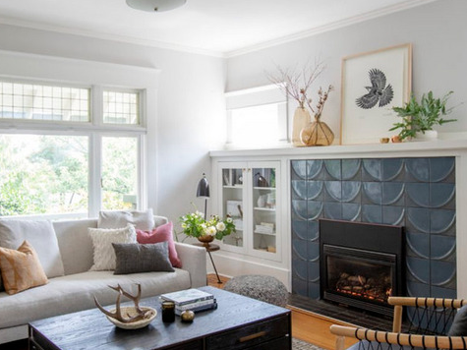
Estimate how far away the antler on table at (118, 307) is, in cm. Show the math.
Endpoints: (98, 309), (146, 309)
Real size ≈ 25.7 cm
Size in the image = 146 − 98 = 48 px
Focal length ≈ 470 px
Depth = focal length × real size ÷ size in the image = 470 × 25.7 ÷ 48 = 251.6 cm
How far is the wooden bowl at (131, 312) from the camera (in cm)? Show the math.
Endpoints: (106, 317), (156, 317)
Real size ≈ 26.1 cm
Size in the image = 156 − 106 = 50 px
Depth = focal length × real size ÷ size in the image = 470 × 26.1 ÷ 50 = 245.3 cm
